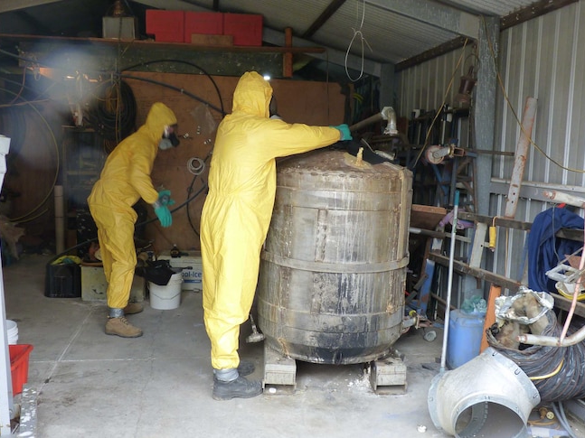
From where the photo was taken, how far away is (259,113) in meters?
3.87

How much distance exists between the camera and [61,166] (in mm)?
8368

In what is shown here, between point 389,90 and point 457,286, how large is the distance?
3.11m

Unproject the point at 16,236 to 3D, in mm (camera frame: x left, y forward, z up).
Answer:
(3612, 7691, -225)

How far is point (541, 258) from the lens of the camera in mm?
3516

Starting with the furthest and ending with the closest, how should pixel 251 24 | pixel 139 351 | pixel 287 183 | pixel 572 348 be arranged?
pixel 251 24
pixel 139 351
pixel 287 183
pixel 572 348

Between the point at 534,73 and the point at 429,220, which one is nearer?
the point at 534,73

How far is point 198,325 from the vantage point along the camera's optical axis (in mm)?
5135

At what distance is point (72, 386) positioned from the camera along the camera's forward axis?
3808 mm

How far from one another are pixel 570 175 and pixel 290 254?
1.84m

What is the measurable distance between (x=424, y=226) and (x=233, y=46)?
3211mm

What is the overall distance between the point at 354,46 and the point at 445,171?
8.22 feet

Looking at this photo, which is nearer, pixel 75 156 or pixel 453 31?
pixel 453 31

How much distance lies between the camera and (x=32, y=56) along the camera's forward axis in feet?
22.4

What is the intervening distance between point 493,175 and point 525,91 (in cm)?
76

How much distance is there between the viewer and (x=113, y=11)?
22.5ft

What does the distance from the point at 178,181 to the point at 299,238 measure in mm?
3586

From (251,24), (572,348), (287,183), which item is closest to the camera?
(572,348)

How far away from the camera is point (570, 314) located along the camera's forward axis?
2.94m

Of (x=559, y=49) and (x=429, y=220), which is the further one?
(x=429, y=220)

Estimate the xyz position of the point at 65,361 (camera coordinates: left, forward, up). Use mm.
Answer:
(1635, 4227, -1029)

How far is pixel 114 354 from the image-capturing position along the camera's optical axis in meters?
4.39

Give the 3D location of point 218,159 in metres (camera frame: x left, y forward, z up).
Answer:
(0.48, 3.79, 0.39)
